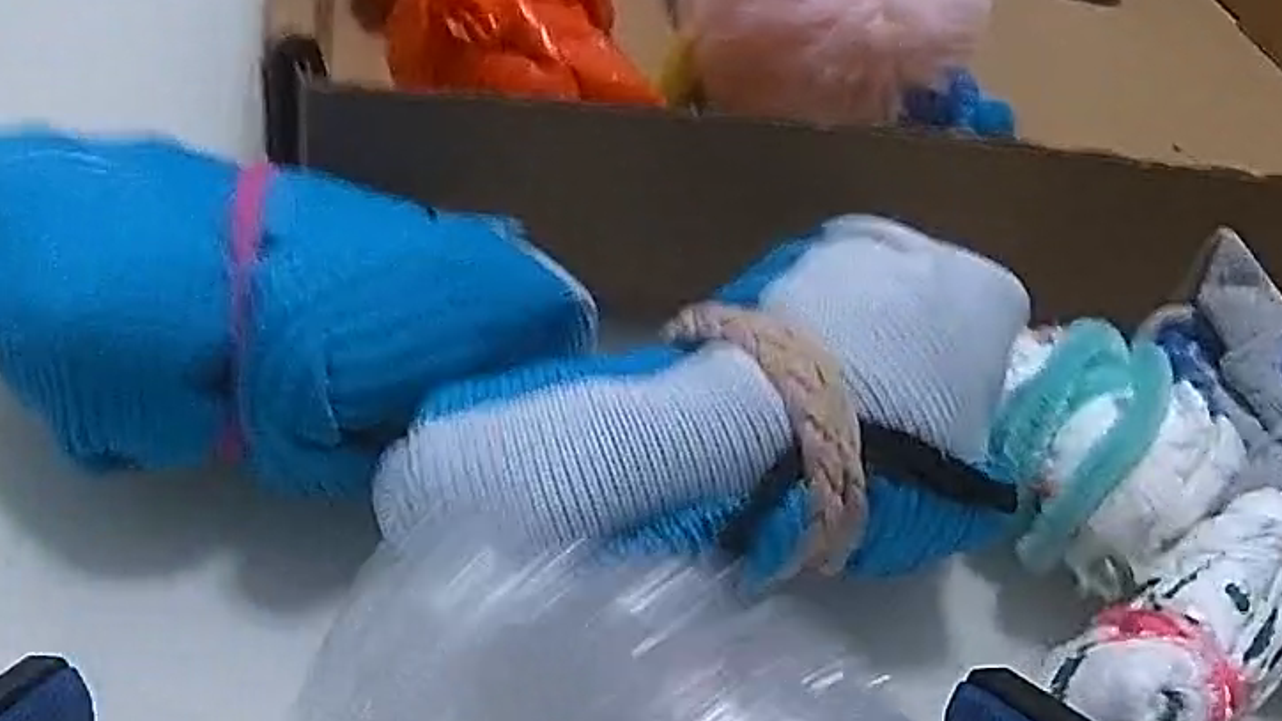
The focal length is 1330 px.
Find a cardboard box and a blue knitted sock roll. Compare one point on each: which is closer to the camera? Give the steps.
Cardboard box: at (1263, 85), depth: about 36.7 cm
Blue knitted sock roll: at (84, 261), depth: about 16.9 cm
Compare the depths: 16.9 < 36.7
Answer: blue knitted sock roll
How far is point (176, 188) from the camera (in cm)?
17.7
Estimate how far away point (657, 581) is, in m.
0.142
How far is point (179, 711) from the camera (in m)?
0.168
